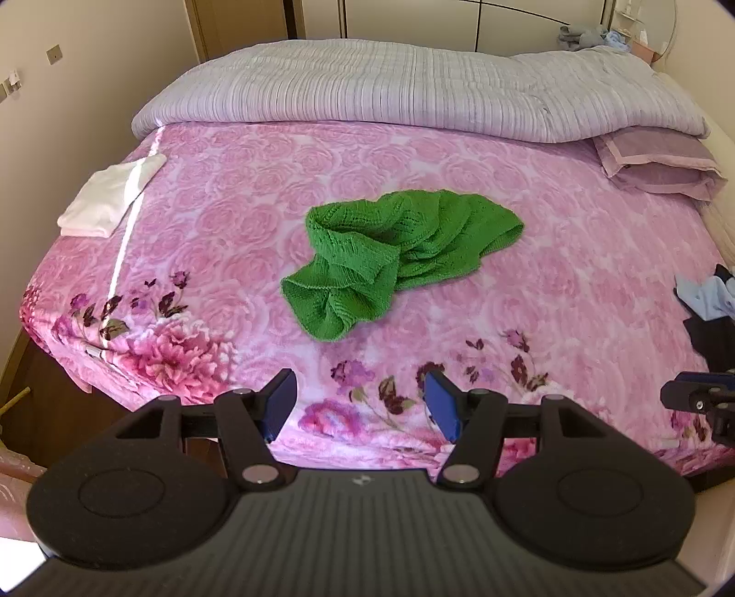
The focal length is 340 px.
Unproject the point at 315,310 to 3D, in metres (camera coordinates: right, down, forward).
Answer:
(-0.068, 0.026, 0.531)

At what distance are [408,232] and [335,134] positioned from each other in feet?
1.640

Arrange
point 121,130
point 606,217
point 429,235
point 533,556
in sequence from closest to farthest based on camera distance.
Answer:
1. point 533,556
2. point 429,235
3. point 606,217
4. point 121,130

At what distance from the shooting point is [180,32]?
1.655 meters

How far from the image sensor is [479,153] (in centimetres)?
80.9

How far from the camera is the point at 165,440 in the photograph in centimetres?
6.8

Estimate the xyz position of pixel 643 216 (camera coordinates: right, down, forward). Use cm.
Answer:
(77.4, -20.8, 67.5)

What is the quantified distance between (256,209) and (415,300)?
40.5 centimetres

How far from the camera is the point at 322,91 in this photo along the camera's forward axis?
857mm

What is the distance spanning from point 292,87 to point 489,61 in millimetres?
735

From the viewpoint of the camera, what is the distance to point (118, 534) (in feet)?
0.117

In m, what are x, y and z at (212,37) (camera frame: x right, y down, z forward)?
(-1.061, -1.851, 1.793)

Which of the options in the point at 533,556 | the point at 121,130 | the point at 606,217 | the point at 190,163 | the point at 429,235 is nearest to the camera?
the point at 533,556

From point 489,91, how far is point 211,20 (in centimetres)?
211.4

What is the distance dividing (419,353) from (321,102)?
75.8cm

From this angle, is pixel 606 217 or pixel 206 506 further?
pixel 606 217

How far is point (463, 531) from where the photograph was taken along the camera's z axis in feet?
0.147

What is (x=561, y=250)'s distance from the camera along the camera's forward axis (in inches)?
24.37

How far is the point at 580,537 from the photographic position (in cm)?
3.7

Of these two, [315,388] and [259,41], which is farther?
[259,41]

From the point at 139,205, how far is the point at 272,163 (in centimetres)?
37.5

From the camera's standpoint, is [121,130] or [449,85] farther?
[121,130]

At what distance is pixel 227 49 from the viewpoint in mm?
1862
